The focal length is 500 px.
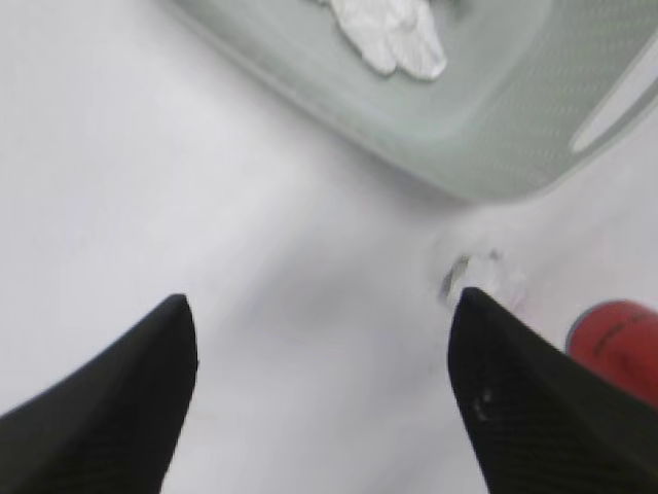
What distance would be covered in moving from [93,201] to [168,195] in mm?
38

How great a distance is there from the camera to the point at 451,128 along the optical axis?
24.6 cm

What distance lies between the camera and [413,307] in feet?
0.853

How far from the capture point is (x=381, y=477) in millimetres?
280

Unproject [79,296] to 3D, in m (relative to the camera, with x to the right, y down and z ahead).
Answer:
(-0.129, 0.035, 0.261)

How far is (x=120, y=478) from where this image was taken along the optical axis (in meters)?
0.079

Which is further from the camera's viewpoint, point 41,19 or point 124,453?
point 41,19

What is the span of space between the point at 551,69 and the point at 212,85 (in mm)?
158

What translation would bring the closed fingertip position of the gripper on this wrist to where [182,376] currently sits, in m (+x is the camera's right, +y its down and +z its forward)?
(-0.031, 0.006, -0.013)

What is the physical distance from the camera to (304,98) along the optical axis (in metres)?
0.239

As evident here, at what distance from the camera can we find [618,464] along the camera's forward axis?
5.9 cm

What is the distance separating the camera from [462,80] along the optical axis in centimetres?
24.2

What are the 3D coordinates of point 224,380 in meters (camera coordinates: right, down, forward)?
(-0.056, 0.080, 0.268)

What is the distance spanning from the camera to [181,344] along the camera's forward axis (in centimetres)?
10.7

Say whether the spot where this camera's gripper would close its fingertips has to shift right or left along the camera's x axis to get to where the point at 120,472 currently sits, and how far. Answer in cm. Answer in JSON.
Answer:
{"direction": "left", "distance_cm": 3.1}

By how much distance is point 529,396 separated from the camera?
0.082m

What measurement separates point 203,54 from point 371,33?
80mm

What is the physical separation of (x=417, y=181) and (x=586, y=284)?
0.101 m

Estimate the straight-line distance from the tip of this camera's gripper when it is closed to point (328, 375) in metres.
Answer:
0.155

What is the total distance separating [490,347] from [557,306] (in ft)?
0.606

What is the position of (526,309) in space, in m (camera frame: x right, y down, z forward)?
(0.100, 0.042, 0.260)

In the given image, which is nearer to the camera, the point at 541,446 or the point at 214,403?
the point at 541,446

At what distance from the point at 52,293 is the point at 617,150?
290 mm

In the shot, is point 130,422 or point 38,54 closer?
point 130,422

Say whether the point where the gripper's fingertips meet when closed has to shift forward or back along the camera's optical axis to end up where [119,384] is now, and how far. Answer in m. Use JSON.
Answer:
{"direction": "back", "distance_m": 0.041}
